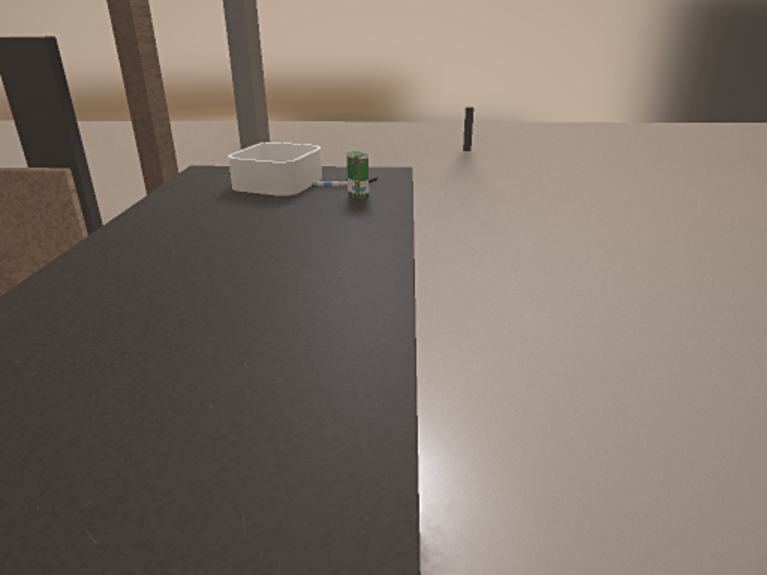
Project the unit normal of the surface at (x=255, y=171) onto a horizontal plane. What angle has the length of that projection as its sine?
90 degrees
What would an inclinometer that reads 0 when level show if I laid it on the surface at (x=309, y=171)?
90 degrees
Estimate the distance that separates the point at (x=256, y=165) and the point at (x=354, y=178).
20.6 centimetres
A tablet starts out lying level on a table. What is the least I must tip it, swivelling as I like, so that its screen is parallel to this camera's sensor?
63 degrees
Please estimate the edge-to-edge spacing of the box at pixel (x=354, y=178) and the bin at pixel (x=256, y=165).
10.7 centimetres
